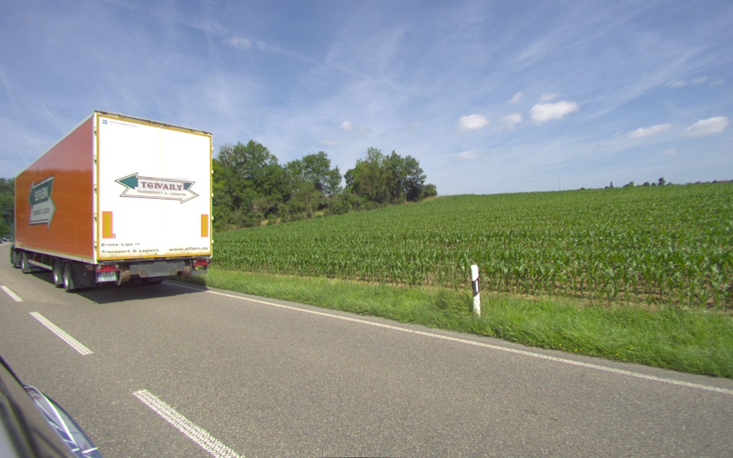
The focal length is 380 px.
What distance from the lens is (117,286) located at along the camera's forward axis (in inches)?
364

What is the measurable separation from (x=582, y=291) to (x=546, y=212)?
24913mm

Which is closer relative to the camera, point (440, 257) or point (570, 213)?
point (440, 257)

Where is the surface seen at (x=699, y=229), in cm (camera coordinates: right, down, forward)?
(1299, 8, 1459)

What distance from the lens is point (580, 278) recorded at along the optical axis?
9440mm

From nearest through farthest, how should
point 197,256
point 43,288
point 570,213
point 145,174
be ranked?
point 145,174, point 197,256, point 43,288, point 570,213

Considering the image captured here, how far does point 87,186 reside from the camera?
26.9 feet

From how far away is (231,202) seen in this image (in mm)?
8431

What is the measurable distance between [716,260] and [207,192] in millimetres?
12143

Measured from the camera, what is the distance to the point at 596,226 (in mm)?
19285

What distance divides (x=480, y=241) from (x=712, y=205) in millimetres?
15683

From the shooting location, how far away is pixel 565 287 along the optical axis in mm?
9138

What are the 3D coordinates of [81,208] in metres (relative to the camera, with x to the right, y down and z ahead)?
(-6.35, -0.42, 8.65)

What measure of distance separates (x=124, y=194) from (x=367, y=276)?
7241 mm

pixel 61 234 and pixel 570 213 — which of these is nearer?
pixel 61 234

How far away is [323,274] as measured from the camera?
13.7 m

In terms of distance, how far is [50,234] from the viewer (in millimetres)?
10969

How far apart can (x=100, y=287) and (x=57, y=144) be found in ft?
14.5

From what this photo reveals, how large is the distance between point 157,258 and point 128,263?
0.48 meters

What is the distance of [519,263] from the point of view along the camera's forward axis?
1183 centimetres

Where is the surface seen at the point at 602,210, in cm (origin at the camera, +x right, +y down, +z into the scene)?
(1780, -121, 2803)

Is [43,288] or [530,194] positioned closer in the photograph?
[43,288]

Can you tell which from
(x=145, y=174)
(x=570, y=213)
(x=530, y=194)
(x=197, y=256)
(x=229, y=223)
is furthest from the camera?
(x=530, y=194)
